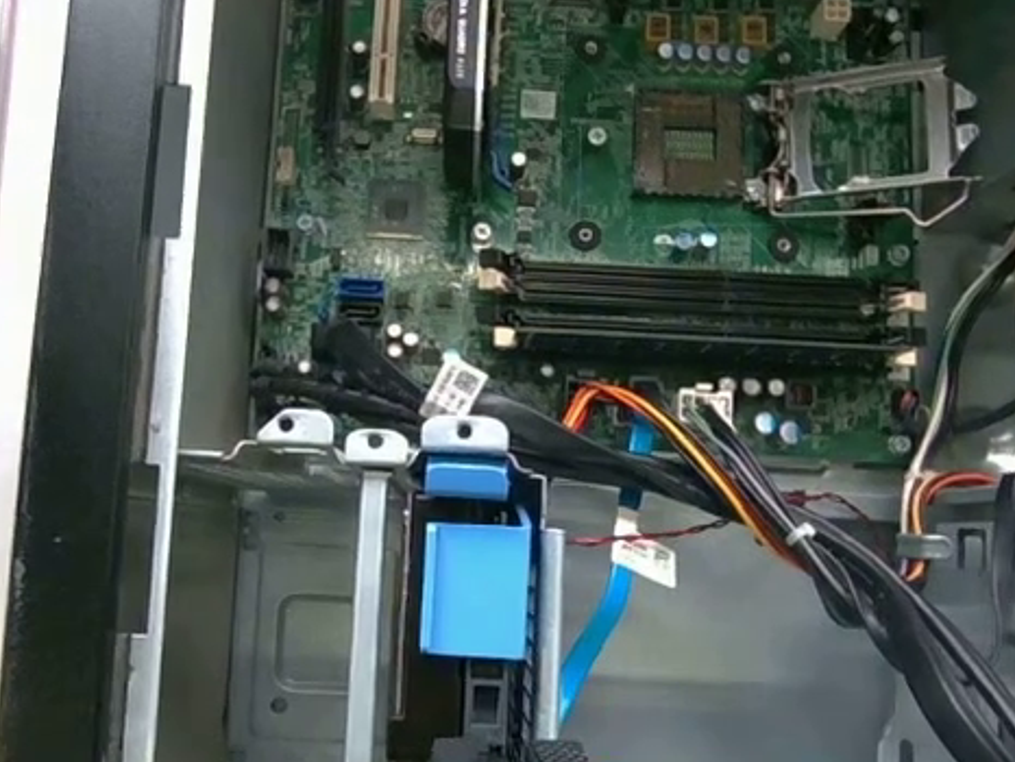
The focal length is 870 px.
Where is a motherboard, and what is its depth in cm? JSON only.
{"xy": [532, 138], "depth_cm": 32.8}
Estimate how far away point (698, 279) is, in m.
0.316
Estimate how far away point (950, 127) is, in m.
0.301
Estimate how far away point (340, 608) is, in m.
0.324
